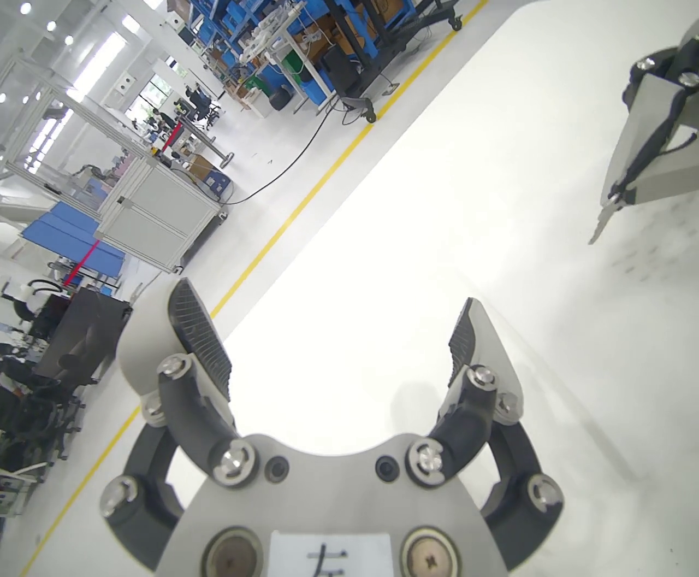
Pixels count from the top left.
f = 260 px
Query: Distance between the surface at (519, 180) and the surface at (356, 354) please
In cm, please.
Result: 25.4cm
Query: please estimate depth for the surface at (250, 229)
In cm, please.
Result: 236.7cm
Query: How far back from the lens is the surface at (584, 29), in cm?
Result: 29.5cm
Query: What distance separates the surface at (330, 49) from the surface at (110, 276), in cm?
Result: 608.7cm
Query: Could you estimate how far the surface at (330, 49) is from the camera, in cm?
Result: 180.9cm
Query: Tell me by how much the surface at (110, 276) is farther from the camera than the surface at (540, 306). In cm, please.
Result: 507.9cm
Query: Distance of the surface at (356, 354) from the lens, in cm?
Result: 29.1cm
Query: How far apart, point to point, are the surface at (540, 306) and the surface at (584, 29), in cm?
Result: 40.4cm
